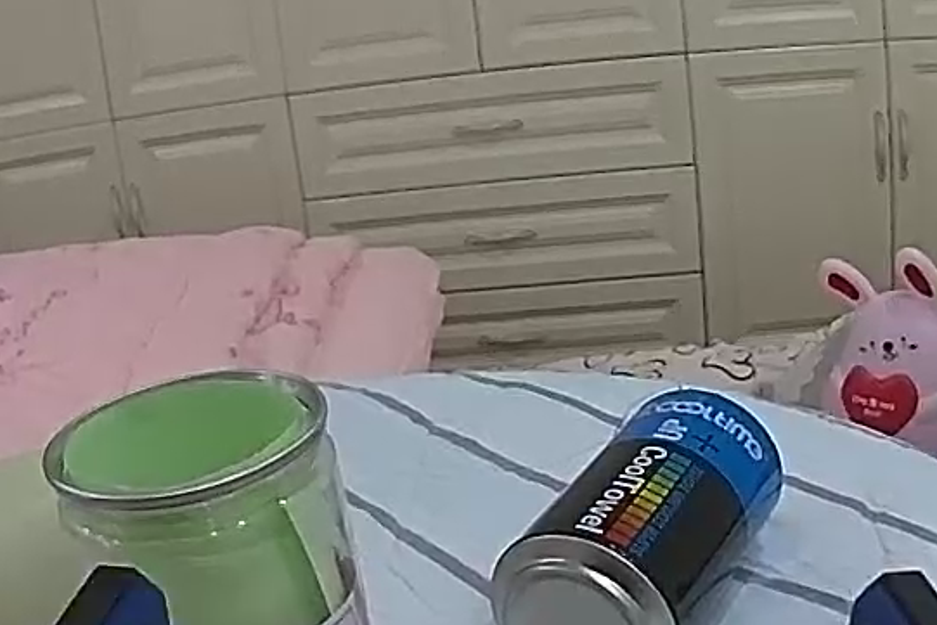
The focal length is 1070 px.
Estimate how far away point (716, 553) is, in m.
0.333
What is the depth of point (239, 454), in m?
0.249
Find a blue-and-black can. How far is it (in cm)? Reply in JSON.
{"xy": [594, 587], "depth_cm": 30.6}
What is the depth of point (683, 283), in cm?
214.0
